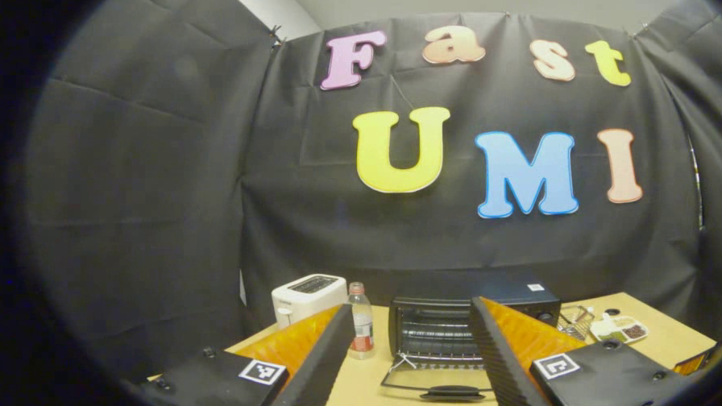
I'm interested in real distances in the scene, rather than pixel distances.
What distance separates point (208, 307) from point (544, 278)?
1194 millimetres

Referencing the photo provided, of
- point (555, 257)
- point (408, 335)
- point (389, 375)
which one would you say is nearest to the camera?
point (389, 375)

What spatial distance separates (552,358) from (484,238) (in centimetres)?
77.7

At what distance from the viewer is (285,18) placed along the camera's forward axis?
1.438m

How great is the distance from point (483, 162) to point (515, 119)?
0.754 feet

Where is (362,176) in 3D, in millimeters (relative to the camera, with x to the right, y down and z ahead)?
(3, -107, 903)

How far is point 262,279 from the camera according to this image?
101.1cm

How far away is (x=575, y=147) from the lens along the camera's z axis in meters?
0.658

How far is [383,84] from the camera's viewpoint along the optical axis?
36.70 inches

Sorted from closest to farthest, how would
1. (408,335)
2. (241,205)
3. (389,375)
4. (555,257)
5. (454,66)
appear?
(389,375) < (408,335) < (555,257) < (454,66) < (241,205)

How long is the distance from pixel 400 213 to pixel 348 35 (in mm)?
1003

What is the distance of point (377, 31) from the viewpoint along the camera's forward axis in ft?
3.173

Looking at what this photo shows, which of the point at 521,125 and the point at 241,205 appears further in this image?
the point at 241,205

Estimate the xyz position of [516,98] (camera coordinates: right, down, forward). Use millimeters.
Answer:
(563, -440, 750)

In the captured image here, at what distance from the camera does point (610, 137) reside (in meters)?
0.596

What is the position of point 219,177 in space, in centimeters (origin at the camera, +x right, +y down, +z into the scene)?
(-55.5, -10.1, 89.1)

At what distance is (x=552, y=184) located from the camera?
2.249 ft

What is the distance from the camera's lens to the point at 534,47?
71.6cm

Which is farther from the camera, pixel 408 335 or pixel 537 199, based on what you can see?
pixel 537 199

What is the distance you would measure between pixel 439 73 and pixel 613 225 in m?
0.947

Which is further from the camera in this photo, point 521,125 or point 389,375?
point 521,125

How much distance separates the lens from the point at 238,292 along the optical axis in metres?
0.909

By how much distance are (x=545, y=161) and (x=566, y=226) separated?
0.269 meters
